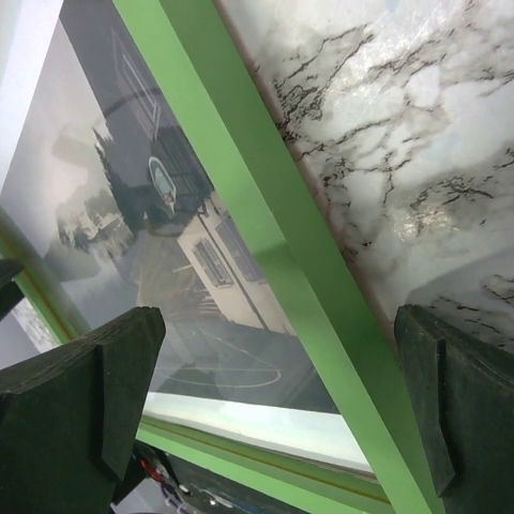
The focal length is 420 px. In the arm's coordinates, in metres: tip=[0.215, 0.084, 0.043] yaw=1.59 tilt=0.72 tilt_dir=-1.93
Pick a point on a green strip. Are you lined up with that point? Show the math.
Green strip: pixel (187, 48)
Going straight down, the gripper lands at: (286, 307)
Offset right in the picture ≈ -0.038 m
Offset up in the picture ≈ 0.082 m
Picture right, in the arm's axes = (cos(yaw), sin(yaw)) = (cos(1.59), sin(1.59)) = (-0.019, 1.000)
Picture up, in the arm's axes = (-sin(yaw), cos(yaw)) = (-1.000, -0.019)
Move = offset right × picture right + offset up × picture up = -0.038 × (-0.019, 1.000) + 0.082 × (-1.000, -0.019) = (-0.081, -0.040) m
New position = tip + move = (0.215, 0.084) + (-0.081, -0.040) = (0.134, 0.044) m
Distance to move = √((-0.081)² + (-0.040)²) = 0.090 m
Lined up (within 0.02 m)? 0.090 ≥ 0.02, so no
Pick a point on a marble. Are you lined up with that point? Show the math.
Marble: pixel (456, 133)
Going straight down, the gripper lands at: (286, 307)
Offset right in the picture ≈ 0.038 m
Offset up in the picture ≈ 0.065 m
Picture right, in the arm's axes = (cos(yaw), sin(yaw)) = (cos(1.59), sin(1.59)) = (-0.019, 1.000)
Picture up, in the arm's axes = (-sin(yaw), cos(yaw)) = (-1.000, -0.019)
Move = offset right × picture right + offset up × picture up = 0.038 × (-0.019, 1.000) + 0.065 × (-1.000, -0.019) = (-0.066, 0.037) m
New position = tip + move = (0.215, 0.084) + (-0.066, 0.037) = (0.149, 0.121) m
Distance to move = √((-0.066)² + 0.037²) = 0.076 m
Lined up (within 0.02 m)? 0.076 ≥ 0.02, so no
